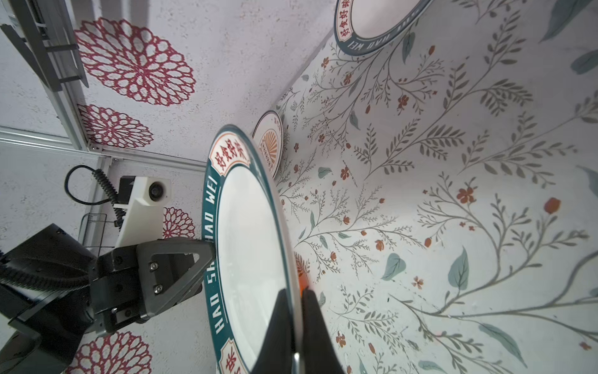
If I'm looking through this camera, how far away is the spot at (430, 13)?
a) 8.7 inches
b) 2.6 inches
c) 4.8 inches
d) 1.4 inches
a) 8.7 inches
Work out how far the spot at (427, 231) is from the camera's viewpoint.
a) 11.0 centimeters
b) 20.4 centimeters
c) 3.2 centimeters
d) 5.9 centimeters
b) 20.4 centimeters
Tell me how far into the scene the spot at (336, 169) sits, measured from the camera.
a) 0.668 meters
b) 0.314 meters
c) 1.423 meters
b) 0.314 meters
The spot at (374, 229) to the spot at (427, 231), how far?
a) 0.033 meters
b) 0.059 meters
b) 0.059 meters
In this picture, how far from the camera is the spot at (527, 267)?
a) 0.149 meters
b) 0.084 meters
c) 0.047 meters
a) 0.149 meters
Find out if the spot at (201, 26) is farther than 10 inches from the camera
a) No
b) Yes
b) Yes
